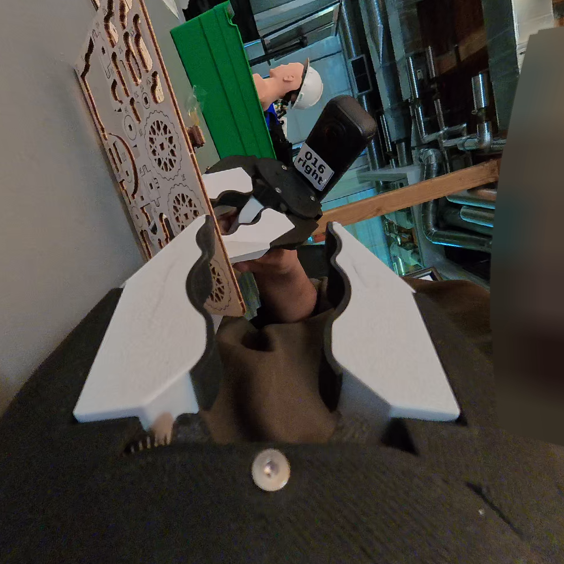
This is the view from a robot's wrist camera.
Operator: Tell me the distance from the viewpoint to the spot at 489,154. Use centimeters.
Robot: about 345 cm
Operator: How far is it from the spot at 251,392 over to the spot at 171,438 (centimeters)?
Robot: about 23 cm
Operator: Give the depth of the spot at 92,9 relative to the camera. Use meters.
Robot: about 0.23 m
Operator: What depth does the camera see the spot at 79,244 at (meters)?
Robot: about 0.15 m
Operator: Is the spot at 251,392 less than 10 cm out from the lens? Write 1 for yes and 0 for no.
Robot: 0
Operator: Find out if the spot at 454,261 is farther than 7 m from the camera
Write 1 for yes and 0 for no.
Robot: 0
